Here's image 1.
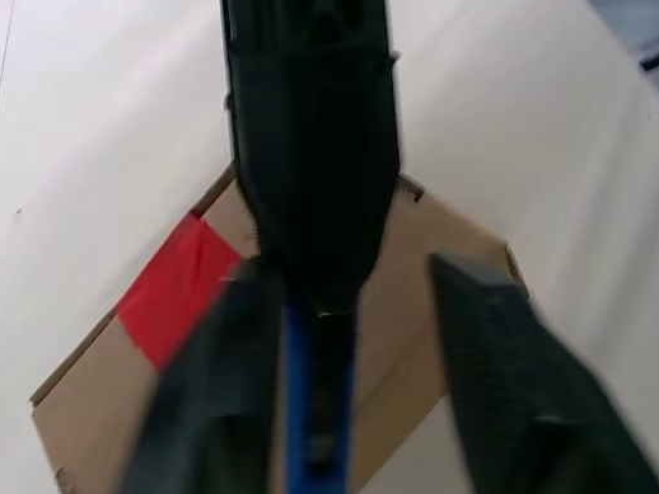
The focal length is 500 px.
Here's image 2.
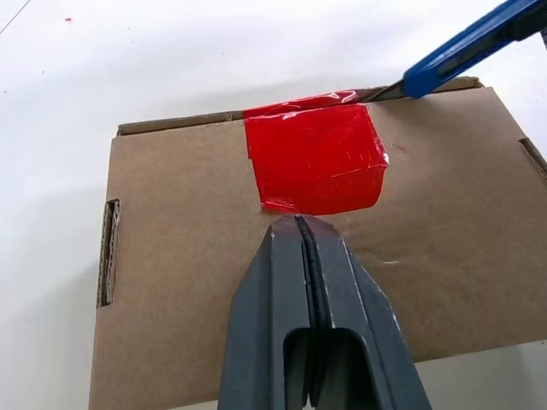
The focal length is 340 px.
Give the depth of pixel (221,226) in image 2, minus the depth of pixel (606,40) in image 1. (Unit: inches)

-4.7 in

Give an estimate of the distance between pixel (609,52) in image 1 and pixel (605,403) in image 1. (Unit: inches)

8.3 in

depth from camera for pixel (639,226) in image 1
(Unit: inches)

7.4 in

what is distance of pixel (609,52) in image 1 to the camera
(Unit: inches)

8.8 in

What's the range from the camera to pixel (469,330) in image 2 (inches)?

3.5 in

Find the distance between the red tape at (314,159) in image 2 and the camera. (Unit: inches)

4.6 in

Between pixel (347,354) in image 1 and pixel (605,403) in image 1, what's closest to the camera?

Pixel (605,403) in image 1

